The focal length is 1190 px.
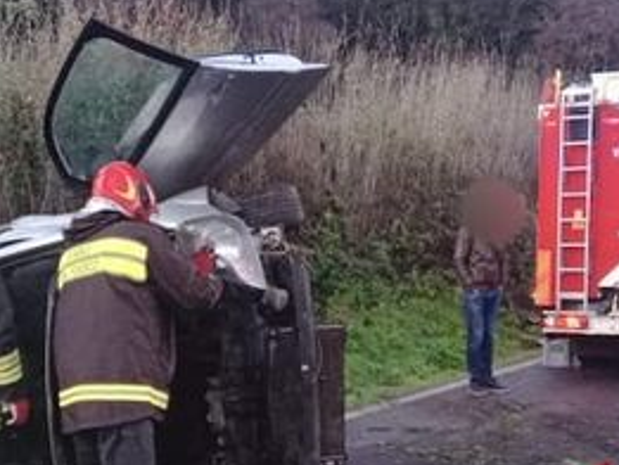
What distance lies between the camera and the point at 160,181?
5.54 metres

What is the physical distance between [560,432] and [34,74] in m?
6.23

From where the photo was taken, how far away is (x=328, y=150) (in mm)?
15636

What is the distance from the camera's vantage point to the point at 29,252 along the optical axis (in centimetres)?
521

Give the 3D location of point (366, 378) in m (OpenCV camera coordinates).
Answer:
(0.53, 1.37, 11.15)

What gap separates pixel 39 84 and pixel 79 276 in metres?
7.52

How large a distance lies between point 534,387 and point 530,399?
0.73 meters

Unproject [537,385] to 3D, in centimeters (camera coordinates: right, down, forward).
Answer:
(208, 140, 1090)

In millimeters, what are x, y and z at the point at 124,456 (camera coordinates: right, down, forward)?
(-690, 835, 4360)

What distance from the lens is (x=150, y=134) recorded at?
17.4ft

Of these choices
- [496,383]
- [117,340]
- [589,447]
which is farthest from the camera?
[496,383]

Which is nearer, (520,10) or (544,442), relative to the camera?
(544,442)

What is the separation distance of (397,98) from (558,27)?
19749 mm

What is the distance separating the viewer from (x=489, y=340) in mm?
10430

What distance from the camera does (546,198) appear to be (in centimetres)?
1165

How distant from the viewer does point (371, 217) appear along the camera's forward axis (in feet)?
52.6

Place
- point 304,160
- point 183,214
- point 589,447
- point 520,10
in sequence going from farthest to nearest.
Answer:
1. point 520,10
2. point 304,160
3. point 589,447
4. point 183,214

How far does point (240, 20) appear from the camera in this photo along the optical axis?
70.5ft

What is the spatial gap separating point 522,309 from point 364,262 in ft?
7.62

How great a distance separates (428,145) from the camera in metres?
17.2

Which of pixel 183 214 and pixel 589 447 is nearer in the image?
pixel 183 214

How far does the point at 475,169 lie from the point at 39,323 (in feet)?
43.6

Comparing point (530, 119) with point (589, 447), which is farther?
point (530, 119)
